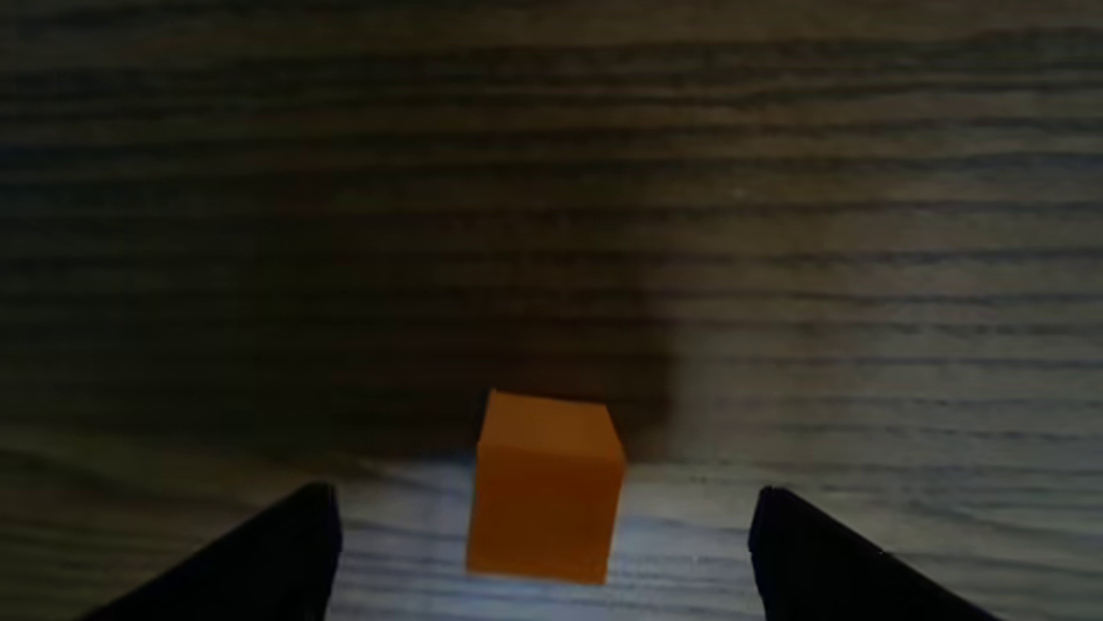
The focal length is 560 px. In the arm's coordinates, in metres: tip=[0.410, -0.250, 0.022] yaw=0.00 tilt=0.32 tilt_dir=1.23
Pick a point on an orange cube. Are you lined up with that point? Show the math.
Orange cube: pixel (543, 489)
Spot straight below the gripper: (539, 506)
Gap right in the picture ≈ 0.001 m
Gap up in the picture ≈ 0.003 m
Picture right, in the arm's axes = (cos(yaw), sin(yaw)) = (cos(0.00), sin(0.00)) = (1.000, 0.000)
Picture up, in the arm's axes = (-sin(yaw), cos(yaw)) = (0.000, 1.000)
Move = gap right × picture right + gap up × picture up = 0.001 × (1.000, 0.000) + 0.003 × (0.000, 1.000) = (0.001, 0.003) m
Target = tip + move = (0.410, -0.250) + (0.001, 0.003) = (0.411, -0.247) m
Length of the move = √(0.001² + 0.003²) = 0.003 m
Lined up (within 0.02 m)? 0.003 < 0.02, so yes
